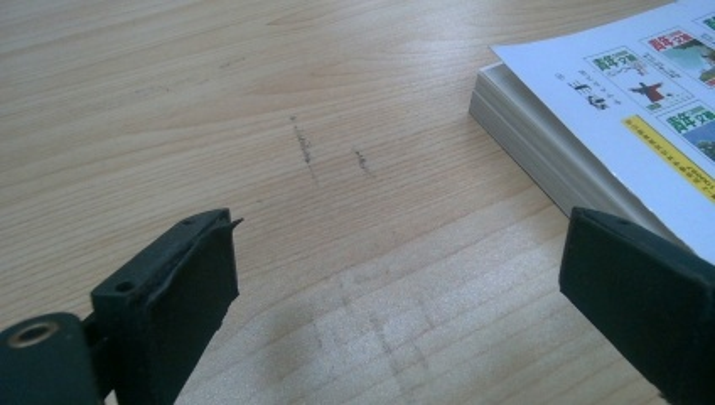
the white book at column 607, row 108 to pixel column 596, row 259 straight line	7.9 centimeters
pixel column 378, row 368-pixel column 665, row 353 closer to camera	pixel column 665, row 353
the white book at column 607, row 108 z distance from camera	13.1 centimeters
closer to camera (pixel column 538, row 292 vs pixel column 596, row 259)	pixel column 596, row 259
